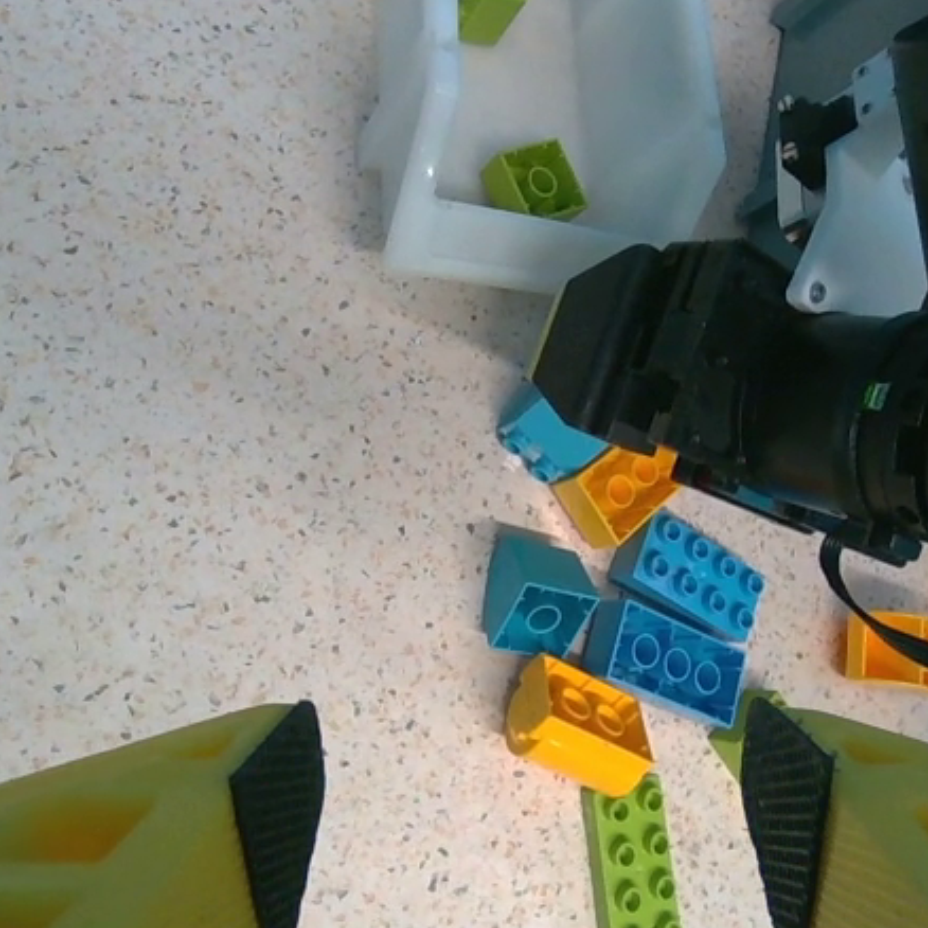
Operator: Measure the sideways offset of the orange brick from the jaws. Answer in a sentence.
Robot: I'd say 16 mm to the right.
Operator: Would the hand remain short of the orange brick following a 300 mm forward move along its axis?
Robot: no
